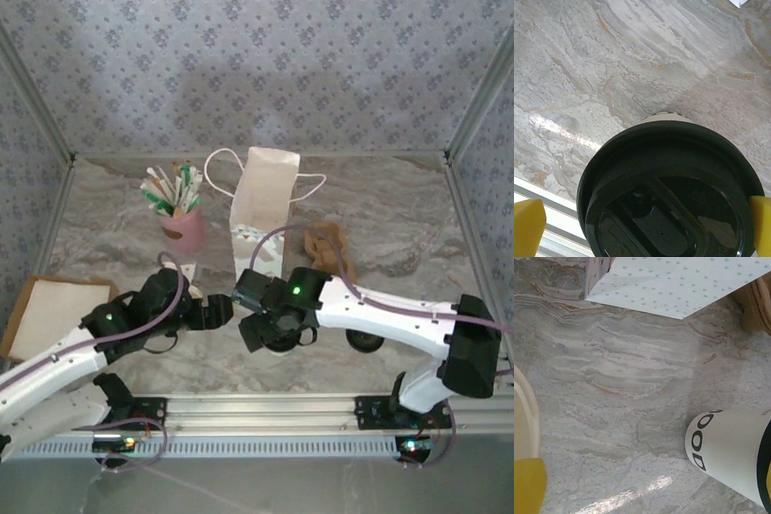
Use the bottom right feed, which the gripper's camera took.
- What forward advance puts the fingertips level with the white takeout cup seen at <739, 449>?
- 0.085 meters.
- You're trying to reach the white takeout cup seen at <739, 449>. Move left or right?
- Hmm, right.
